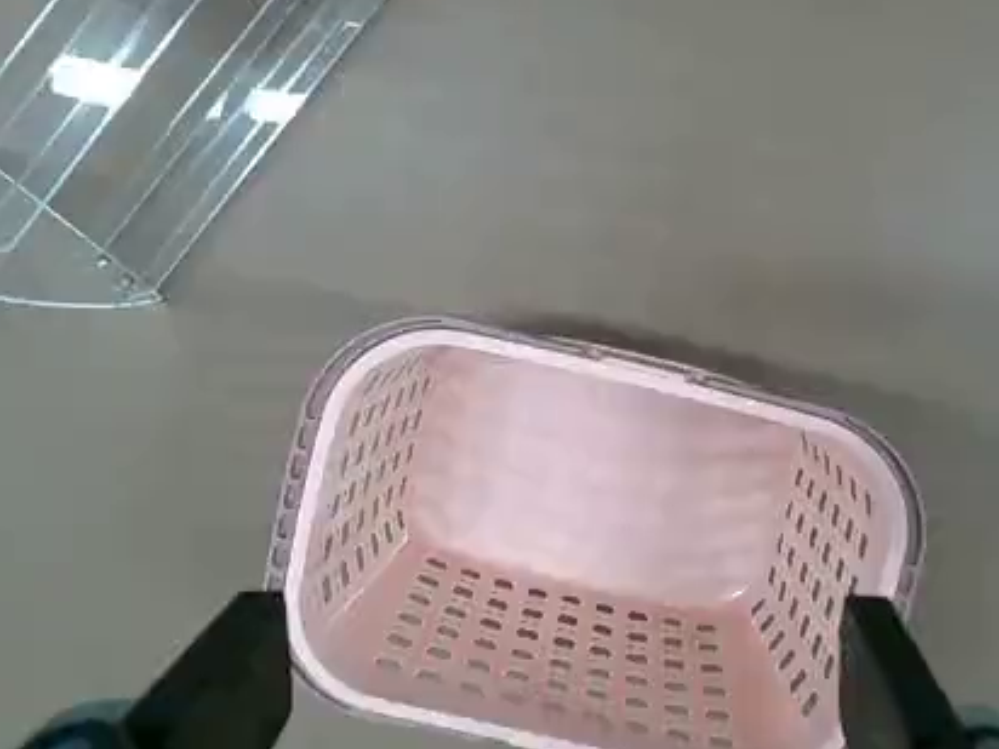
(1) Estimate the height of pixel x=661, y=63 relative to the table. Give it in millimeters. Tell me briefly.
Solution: Relative to the table, the height of pixel x=661, y=63 is 0mm.
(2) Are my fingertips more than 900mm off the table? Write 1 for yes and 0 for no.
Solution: 0
